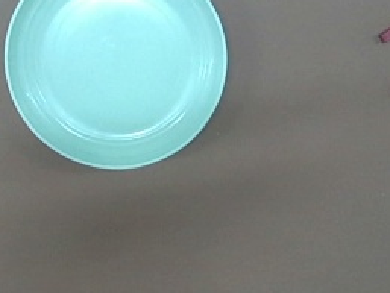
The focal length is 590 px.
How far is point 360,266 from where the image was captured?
2.024ft

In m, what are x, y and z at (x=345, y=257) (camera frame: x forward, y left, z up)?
(0.613, -0.150, -0.111)

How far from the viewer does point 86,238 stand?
0.580 m

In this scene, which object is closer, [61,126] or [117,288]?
[61,126]

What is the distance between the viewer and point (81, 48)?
52.8 cm

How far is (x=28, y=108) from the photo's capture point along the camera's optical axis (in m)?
0.520

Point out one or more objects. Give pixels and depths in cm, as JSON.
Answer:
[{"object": "green plate", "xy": [117, 58], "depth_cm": 53.4}]

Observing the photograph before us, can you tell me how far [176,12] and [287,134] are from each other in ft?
0.519

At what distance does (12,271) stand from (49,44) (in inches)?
9.03

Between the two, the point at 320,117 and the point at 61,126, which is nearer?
the point at 61,126

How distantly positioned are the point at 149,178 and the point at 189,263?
0.098 metres

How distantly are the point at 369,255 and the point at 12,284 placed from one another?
0.361 m

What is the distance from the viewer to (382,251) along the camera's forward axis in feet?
2.019

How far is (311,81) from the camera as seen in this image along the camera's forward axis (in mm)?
565

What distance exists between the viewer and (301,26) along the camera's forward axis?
55.1cm

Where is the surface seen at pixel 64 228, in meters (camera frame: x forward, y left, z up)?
(0.575, 0.129, -0.080)

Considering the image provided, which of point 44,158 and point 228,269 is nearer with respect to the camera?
point 44,158

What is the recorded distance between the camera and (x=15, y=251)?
57.6 cm
